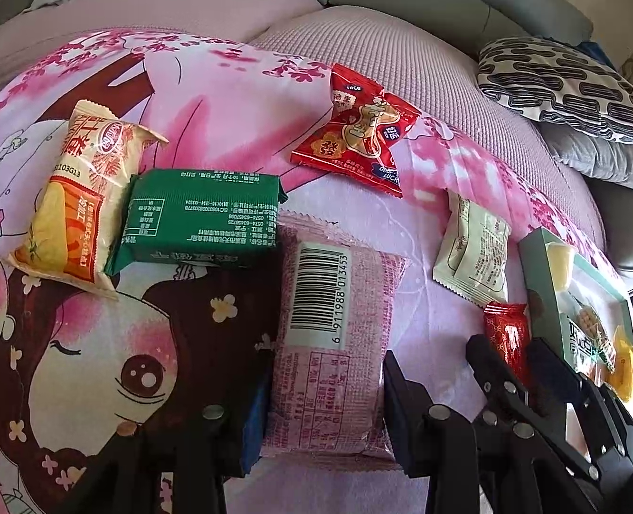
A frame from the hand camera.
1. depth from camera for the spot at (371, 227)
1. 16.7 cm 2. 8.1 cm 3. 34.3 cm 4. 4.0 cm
1.
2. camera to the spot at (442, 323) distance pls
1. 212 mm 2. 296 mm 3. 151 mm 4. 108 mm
3.
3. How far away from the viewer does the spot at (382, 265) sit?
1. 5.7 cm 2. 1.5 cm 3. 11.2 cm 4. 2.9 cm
3.
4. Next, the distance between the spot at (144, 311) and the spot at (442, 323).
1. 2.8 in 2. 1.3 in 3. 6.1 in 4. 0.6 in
3.
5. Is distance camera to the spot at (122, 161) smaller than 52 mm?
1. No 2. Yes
1.
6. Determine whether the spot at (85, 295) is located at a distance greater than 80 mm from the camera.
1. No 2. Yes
2.
